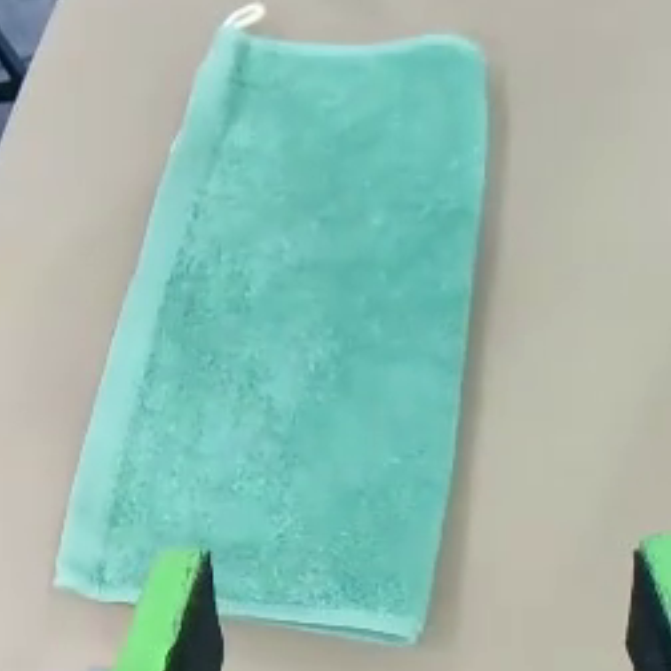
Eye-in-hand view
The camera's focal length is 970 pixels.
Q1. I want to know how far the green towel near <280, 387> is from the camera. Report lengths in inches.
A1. 18.3 in

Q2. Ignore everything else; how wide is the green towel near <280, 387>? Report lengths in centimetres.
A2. 18.0 cm

